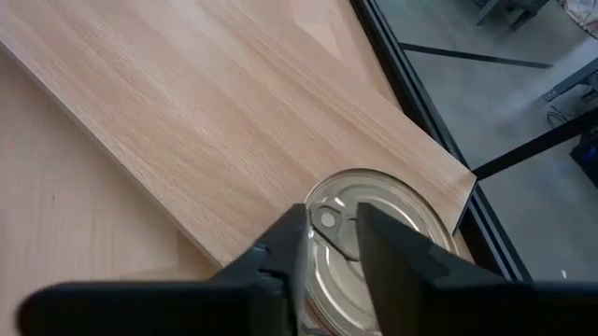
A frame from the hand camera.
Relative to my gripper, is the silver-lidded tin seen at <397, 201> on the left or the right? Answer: My answer: right.
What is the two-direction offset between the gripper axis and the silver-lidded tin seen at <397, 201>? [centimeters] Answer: The gripper should go 6.0 cm to the right and 4.1 cm down.
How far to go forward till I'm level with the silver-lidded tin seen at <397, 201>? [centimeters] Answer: Still 9.5 cm.
